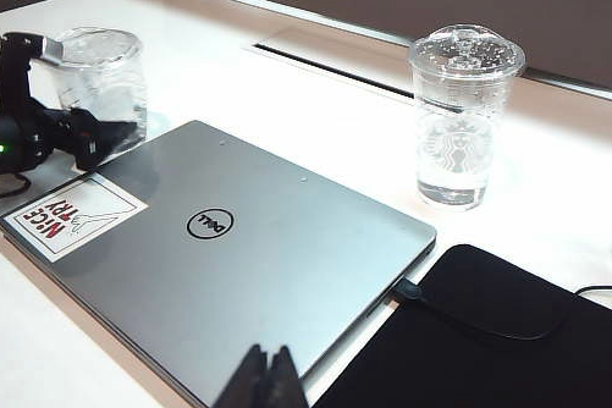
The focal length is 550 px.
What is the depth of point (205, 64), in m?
0.83
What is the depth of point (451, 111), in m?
0.46
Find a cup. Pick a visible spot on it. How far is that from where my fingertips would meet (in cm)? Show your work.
Where the fingertips would meet: at (272, 369), depth: about 9.6 cm
Cup: at (466, 66), depth: about 44.8 cm
Forward = object depth - fingertip depth = 44.8 - 9.6 = 35.2 cm
Right of the fingertips: about 12.3 cm
Down from the fingertips: about -10.7 cm
Distance = sqrt(forward^2 + right^2 + down^2) = sqrt(35.2^2 + 12.3^2 + (-10.7)^2) = 38.8 cm
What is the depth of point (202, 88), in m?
0.76
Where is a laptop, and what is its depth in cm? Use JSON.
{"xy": [199, 243], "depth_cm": 47.0}
